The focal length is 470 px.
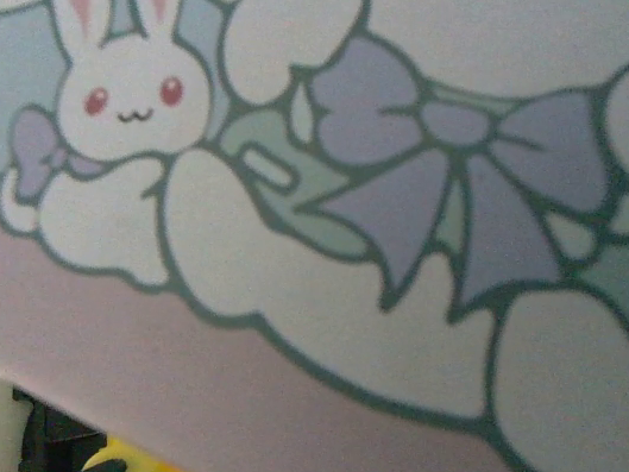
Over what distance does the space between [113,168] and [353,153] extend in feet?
0.110

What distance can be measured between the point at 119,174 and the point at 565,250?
0.188 feet

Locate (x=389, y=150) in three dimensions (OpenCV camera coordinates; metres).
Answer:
(0.009, -0.010, 0.056)

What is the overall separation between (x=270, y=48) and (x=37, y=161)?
0.038 metres

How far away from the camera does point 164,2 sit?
64 mm

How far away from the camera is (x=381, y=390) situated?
54 mm

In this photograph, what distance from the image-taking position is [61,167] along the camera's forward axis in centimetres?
6.6

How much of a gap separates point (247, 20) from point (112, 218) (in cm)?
3.2

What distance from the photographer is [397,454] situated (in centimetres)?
5.2

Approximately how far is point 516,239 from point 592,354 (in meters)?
0.015

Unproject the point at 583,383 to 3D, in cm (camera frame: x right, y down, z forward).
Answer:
(2.9, 1.6, 5.0)

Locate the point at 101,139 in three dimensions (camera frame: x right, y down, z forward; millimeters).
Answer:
(-30, -14, 65)

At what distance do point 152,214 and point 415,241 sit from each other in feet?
0.114

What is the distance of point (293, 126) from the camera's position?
59 millimetres

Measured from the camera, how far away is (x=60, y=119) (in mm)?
67

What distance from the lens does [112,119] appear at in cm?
6.5

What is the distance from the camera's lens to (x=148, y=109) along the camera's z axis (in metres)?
0.064

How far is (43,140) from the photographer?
6.7 cm
